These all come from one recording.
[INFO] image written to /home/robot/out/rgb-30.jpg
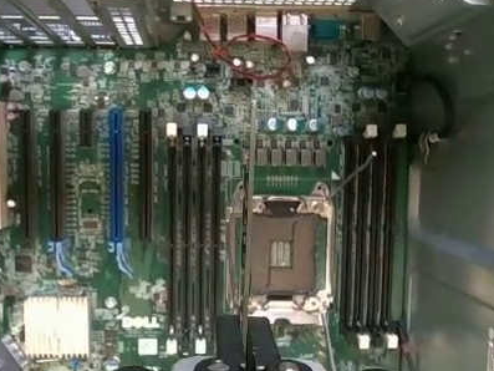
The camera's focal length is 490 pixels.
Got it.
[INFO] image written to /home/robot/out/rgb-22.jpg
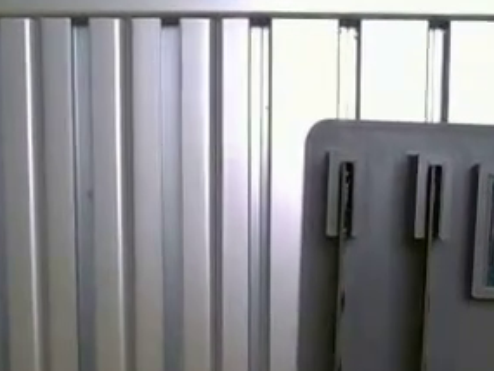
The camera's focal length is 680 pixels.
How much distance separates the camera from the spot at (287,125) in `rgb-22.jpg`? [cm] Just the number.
30.9
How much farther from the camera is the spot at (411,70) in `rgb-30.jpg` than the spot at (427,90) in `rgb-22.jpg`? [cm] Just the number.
4.8
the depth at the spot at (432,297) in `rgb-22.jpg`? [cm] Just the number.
29.5
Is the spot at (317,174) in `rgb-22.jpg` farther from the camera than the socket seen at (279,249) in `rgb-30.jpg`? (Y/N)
N
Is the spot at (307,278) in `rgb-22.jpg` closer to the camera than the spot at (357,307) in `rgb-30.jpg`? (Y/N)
Y
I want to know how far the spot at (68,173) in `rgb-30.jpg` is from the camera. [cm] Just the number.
33.1
